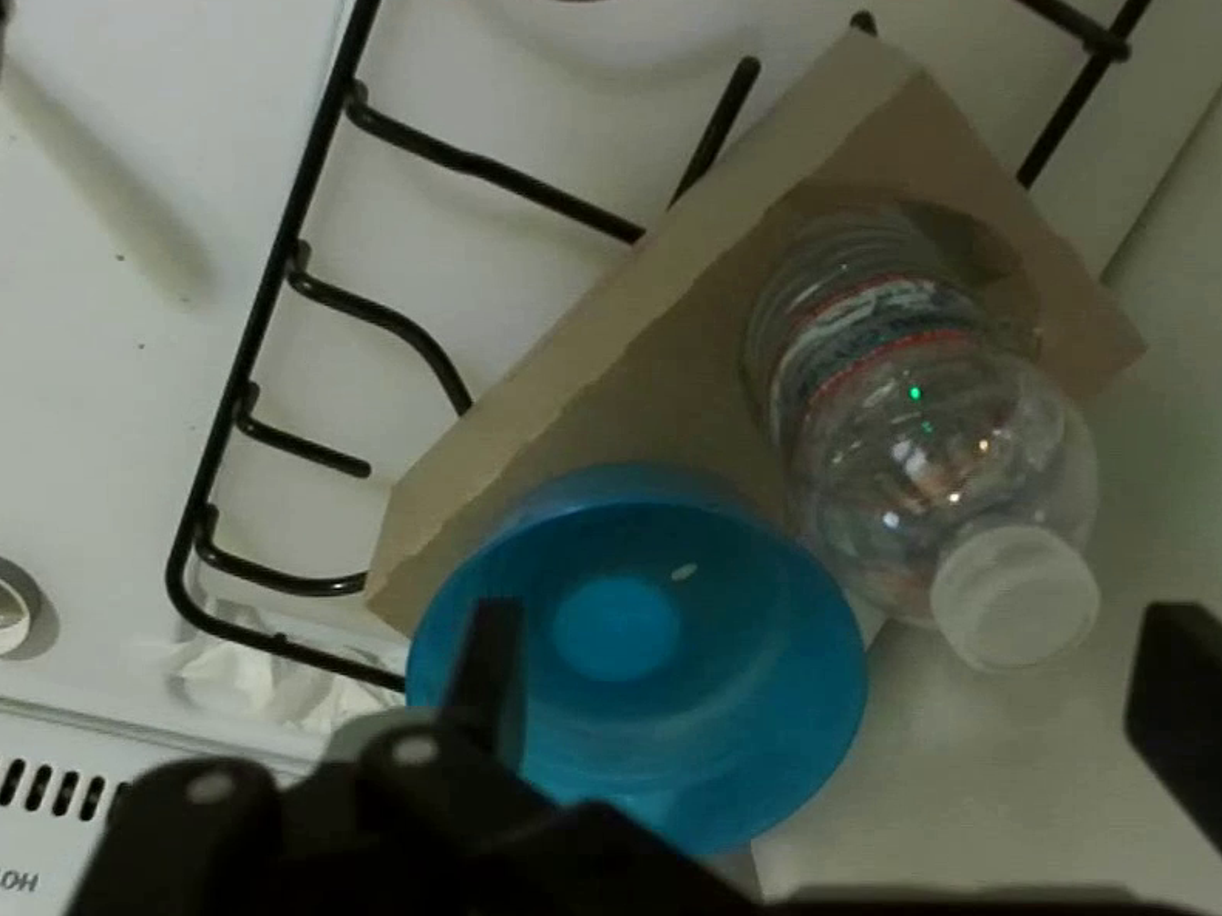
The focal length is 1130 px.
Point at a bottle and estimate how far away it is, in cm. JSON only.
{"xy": [927, 413], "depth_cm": 24.4}
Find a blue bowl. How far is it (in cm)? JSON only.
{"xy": [643, 658], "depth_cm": 34.6}
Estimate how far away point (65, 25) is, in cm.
36.4
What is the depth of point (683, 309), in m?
0.308
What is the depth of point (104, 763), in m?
0.496
